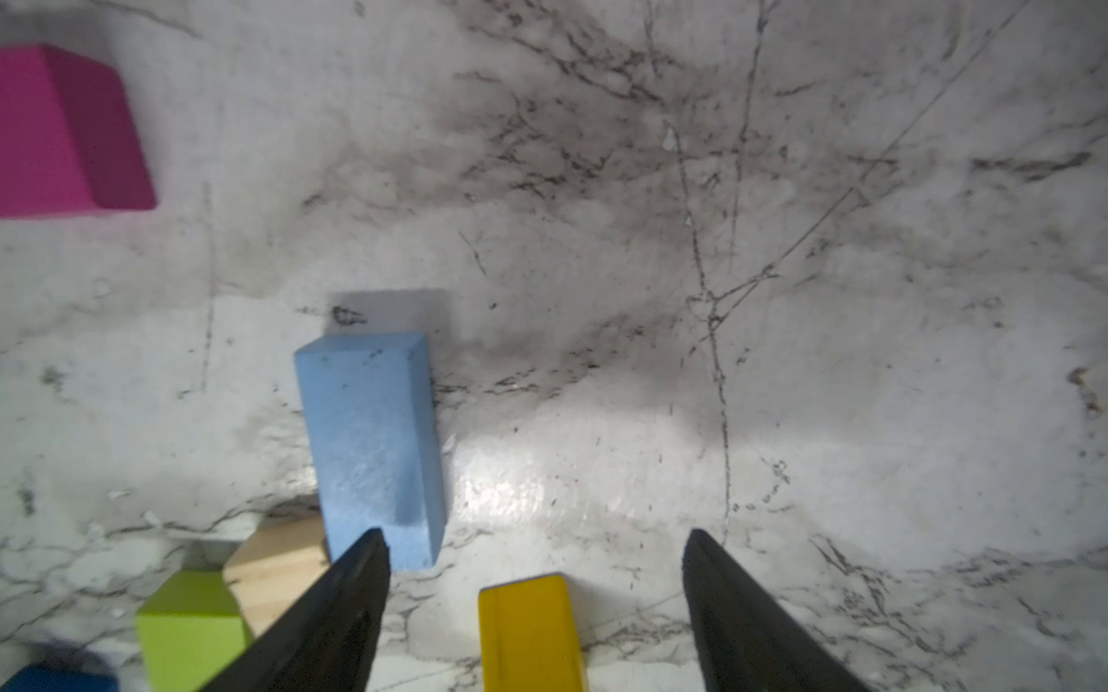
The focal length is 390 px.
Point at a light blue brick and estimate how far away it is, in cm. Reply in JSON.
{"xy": [363, 376], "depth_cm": 9.4}
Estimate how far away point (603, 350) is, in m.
0.11
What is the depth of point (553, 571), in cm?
12.7
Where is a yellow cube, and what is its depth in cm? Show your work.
Pixel: (528, 632)
Edge pixels: (481, 642), (576, 632)
Span in the image = sqrt((576 - 481)**2 + (642 - 632)**2) = 96 px
Physical span ~ 3.0 cm
Distance from the camera = focal length * physical span / span in the image = 390 * 3.0 / 96 = 12.2 cm
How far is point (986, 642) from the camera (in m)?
0.14
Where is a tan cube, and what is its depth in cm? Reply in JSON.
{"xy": [279, 563], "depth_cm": 10.7}
